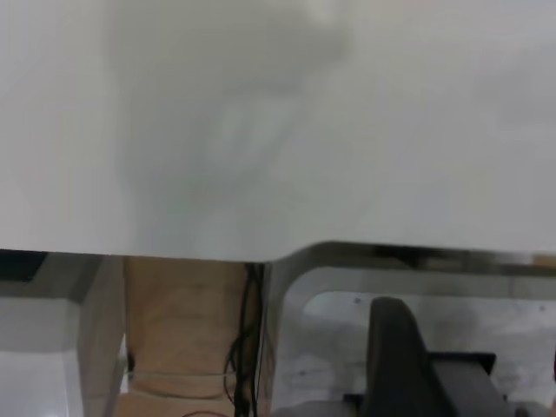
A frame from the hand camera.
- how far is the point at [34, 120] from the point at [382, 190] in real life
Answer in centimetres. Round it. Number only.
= 26
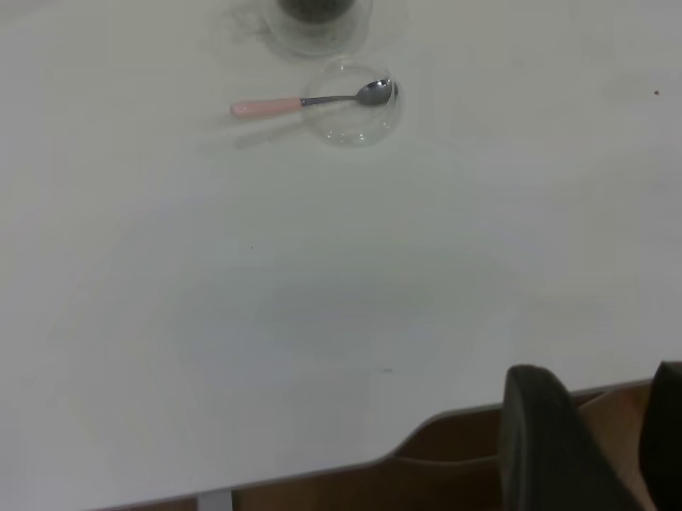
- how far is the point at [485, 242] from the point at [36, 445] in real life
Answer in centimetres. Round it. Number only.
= 36
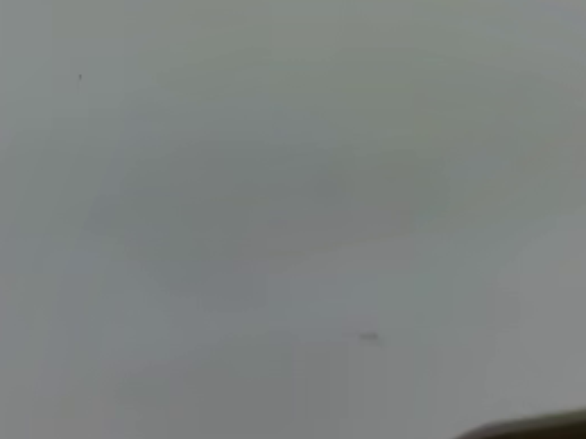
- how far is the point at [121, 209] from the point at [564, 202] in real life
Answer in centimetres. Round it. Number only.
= 16
